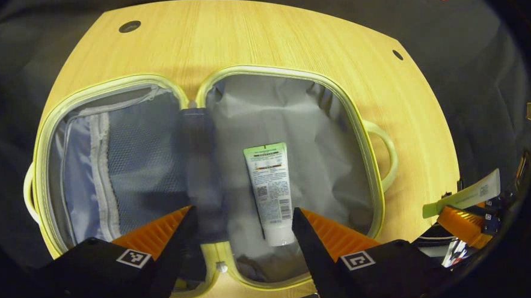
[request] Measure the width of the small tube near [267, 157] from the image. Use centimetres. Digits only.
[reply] 4.6
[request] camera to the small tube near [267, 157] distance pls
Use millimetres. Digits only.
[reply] 262
